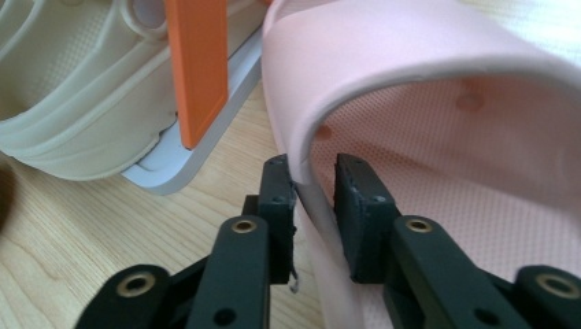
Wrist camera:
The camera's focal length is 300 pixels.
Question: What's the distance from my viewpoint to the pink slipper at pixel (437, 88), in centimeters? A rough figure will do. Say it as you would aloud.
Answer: Fifteen centimetres

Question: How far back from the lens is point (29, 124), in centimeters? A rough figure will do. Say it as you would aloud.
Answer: Thirteen centimetres

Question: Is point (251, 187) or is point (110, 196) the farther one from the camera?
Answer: Point (110, 196)

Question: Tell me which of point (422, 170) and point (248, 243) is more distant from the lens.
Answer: Point (422, 170)

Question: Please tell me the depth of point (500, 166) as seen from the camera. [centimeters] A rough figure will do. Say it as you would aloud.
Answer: Twelve centimetres

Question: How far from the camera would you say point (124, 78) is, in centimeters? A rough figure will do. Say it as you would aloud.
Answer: Fourteen centimetres

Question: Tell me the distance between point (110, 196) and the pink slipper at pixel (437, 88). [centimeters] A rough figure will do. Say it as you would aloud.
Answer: Twenty centimetres

